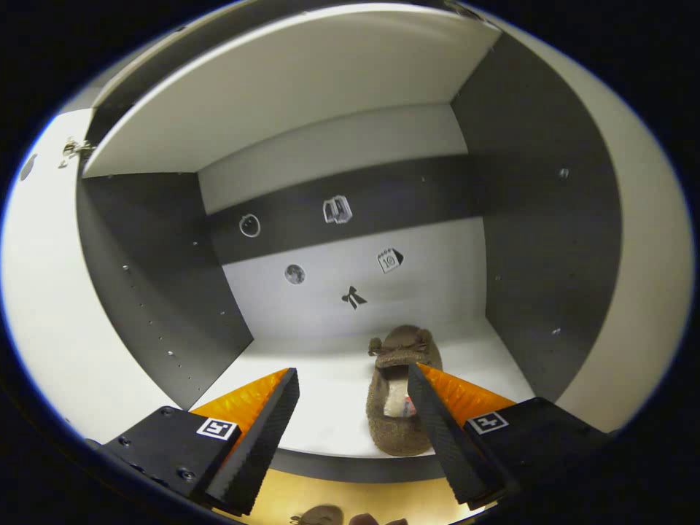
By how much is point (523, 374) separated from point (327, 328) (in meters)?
0.360

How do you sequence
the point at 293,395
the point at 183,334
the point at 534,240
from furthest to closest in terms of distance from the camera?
the point at 183,334 → the point at 534,240 → the point at 293,395

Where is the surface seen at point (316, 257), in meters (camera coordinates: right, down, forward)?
(-0.059, -0.011, 0.406)

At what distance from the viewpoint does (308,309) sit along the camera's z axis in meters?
0.439

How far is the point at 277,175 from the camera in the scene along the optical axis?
14.75 inches

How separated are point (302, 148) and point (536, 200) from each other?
35.7 cm

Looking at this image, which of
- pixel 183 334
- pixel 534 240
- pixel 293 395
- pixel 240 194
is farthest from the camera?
pixel 240 194

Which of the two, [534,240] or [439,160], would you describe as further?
[439,160]

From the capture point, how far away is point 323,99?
0.248 metres

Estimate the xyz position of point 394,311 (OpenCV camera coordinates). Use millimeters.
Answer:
(81, 102, 413)

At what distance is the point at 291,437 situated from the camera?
20.4 centimetres

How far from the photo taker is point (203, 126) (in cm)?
21.7

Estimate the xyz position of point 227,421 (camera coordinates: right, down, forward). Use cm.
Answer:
(-5.3, 7.8, 6.8)

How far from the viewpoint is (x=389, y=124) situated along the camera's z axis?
31.9cm

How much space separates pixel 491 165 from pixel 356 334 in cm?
40.1

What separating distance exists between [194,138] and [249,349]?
46.8cm

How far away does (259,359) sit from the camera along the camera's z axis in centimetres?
40.1

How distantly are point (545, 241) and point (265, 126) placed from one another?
41.2 cm

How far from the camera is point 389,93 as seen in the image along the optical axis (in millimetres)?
254

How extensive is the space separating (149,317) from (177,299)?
71mm

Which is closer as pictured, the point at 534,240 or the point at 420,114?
the point at 534,240

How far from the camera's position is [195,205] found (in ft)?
1.262

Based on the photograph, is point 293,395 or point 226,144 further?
point 226,144
